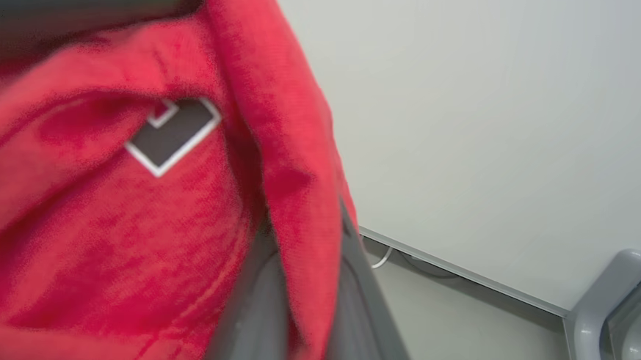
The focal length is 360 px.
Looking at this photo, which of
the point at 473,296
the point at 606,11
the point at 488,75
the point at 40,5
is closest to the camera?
the point at 40,5

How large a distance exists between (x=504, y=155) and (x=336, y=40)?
31.1 centimetres

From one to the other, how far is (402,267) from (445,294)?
0.316 ft

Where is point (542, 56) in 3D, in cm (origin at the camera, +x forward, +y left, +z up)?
(45.8, -28.6, 16.0)

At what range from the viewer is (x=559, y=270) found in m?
0.597

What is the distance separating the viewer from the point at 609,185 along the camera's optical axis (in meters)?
0.502

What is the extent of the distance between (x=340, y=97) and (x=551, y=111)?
30.8 centimetres

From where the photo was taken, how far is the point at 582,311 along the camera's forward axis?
606mm

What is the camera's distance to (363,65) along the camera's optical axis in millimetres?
561

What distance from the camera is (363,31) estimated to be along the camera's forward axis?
53.4 centimetres

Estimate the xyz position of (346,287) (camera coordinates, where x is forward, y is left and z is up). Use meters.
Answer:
(0.068, -0.005, -0.020)

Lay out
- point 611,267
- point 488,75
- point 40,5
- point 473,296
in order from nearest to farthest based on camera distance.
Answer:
point 40,5, point 488,75, point 611,267, point 473,296

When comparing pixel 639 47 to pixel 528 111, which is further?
pixel 528 111

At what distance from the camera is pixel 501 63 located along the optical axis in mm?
481

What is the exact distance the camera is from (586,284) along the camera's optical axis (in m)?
0.591

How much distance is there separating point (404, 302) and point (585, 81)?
1.532ft

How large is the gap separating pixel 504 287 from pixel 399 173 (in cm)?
28.1

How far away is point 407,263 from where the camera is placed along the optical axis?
0.773m

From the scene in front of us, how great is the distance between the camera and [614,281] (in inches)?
22.14

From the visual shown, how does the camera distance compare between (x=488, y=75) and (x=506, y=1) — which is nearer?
(x=506, y=1)

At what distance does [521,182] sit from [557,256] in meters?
0.147

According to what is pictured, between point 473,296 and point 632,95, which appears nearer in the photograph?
point 632,95

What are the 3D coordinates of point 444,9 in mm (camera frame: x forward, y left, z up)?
(477, -167, 231)
